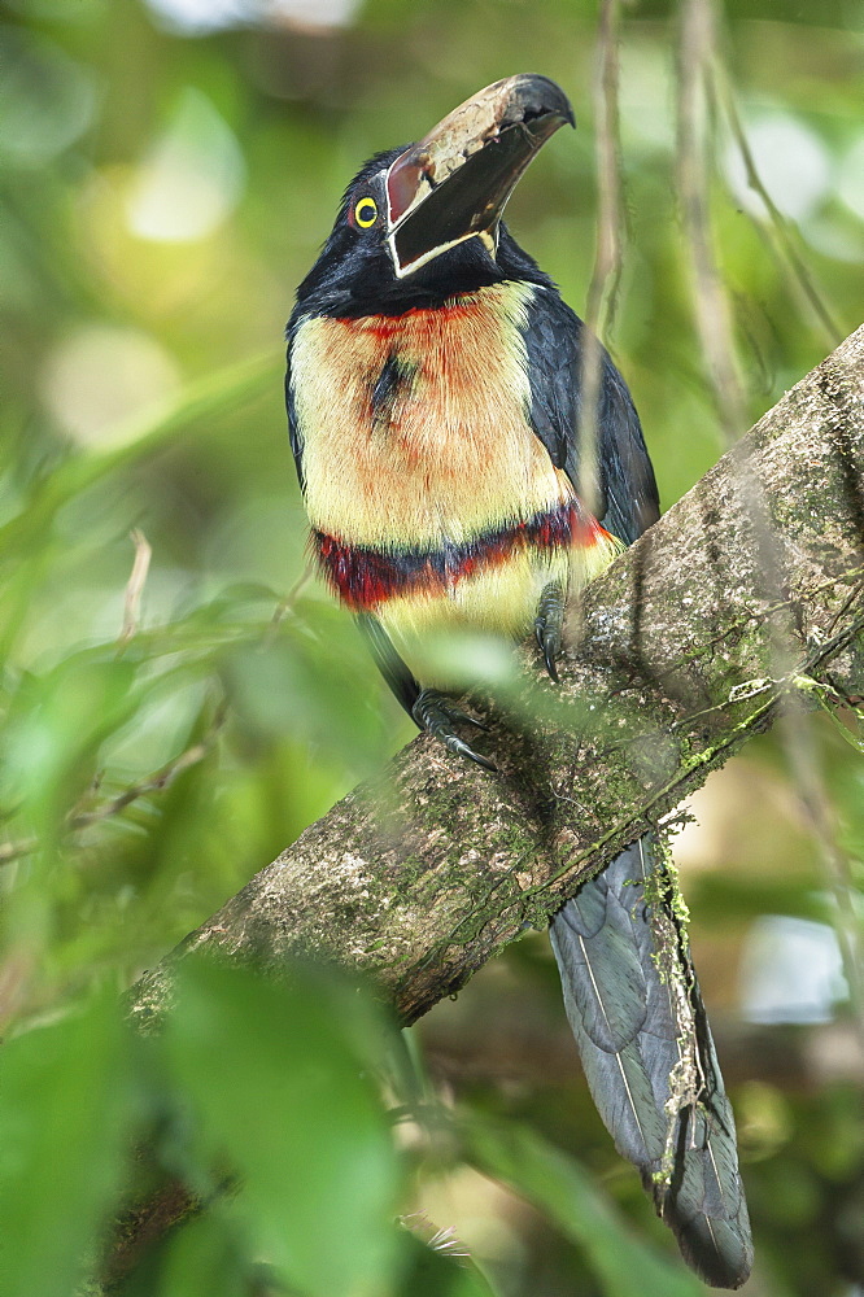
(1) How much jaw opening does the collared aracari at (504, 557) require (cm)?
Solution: 9.9 centimeters
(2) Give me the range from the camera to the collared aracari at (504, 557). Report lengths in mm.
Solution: 510 millimeters
